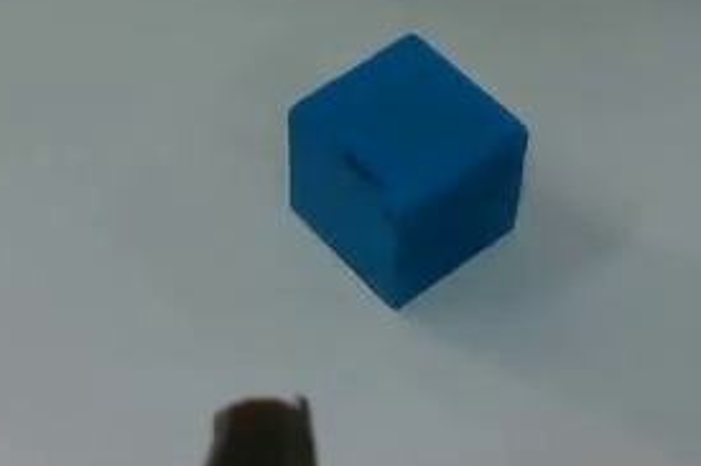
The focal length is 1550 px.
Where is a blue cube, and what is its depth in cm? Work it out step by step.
Position in the image: (404, 151)
Endpoints: (327, 86), (486, 245)
Span in the image = √((486 - 327)² + (245 - 86)²) = 225 px
Actual span ≈ 6.8 cm
Depth = focal length × actual span / span in the image = 1550 × 6.8 / 225 = 46.8 cm
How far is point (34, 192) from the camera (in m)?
0.49
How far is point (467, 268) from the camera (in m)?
0.47
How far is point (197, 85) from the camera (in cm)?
51.9
